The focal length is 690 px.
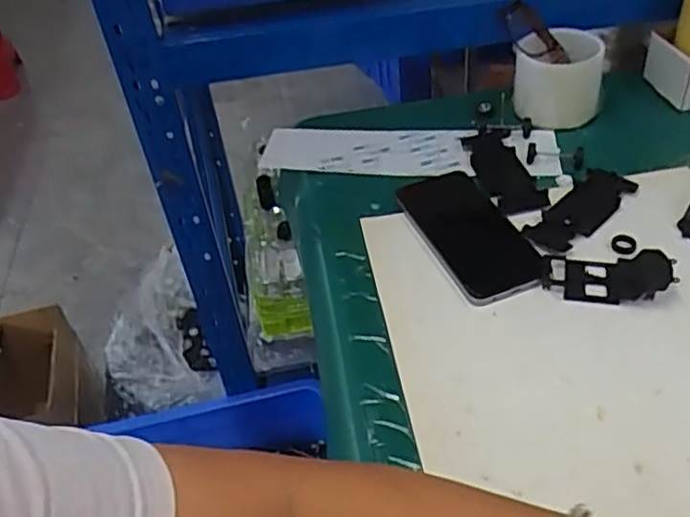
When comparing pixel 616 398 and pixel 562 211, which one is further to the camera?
pixel 562 211

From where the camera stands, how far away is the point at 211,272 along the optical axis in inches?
35.35

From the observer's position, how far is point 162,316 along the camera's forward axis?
1317 millimetres

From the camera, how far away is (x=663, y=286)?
50.3cm

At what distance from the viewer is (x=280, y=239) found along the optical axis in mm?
1011

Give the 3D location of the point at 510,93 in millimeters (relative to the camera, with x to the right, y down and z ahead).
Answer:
(176, -176, 725)

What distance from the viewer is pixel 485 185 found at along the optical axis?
0.645 metres

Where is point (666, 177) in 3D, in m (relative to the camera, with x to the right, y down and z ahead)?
(0.299, -0.075, 0.623)

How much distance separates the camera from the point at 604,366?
0.473 meters

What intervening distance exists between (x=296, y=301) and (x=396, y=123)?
32.8 cm

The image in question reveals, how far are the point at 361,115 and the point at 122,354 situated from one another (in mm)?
718

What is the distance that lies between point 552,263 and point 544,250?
18 mm

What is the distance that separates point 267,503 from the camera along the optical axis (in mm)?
319

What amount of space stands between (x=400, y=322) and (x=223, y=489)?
0.756 ft

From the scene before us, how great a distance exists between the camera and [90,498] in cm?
25.9

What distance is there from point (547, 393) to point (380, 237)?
0.684 ft

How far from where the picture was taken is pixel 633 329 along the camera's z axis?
1.626 ft

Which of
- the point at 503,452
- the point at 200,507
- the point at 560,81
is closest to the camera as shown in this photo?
the point at 200,507

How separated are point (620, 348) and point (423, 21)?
0.427 metres

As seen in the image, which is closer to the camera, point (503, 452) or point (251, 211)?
point (503, 452)

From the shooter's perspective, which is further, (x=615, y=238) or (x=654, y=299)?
(x=615, y=238)

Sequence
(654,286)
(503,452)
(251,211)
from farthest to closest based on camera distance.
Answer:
(251,211) > (654,286) > (503,452)

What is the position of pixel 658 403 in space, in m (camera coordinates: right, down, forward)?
(0.209, 0.097, 0.447)
